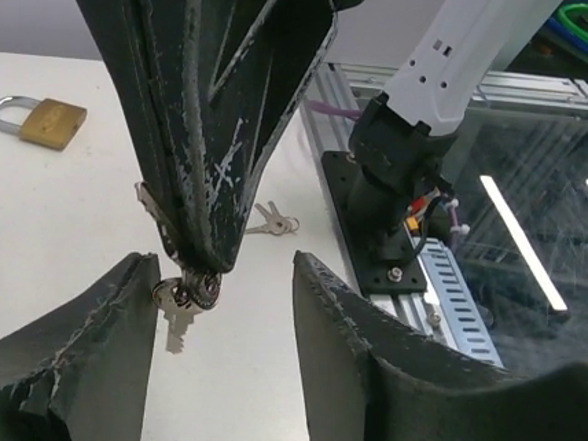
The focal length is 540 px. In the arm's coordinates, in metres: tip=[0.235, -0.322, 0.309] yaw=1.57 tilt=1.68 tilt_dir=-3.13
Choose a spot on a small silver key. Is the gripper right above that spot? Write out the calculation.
Small silver key: pixel (172, 300)
Spot straight below the gripper: (223, 264)
Gap right in the image ≈ -0.013 m
Gap up in the image ≈ -0.023 m
Image right, in the arm's axes = (cos(yaw), sin(yaw)) = (cos(1.57), sin(1.57)) = (0.001, 1.000)
Image up, in the arm's axes = (-sin(yaw), cos(yaw)) = (-1.000, 0.001)
Move = gap right × image right + gap up × image up = -0.013 × (0.001, 1.000) + (-0.023) × (-1.000, 0.001) = (0.023, -0.013) m
New position = tip + move = (0.235, -0.322) + (0.023, -0.013) = (0.258, -0.335) m
Length of the move = √(0.023² + (-0.013)²) = 0.026 m
Lined up (within 0.02 m)? 0.026 ≥ 0.02, so no
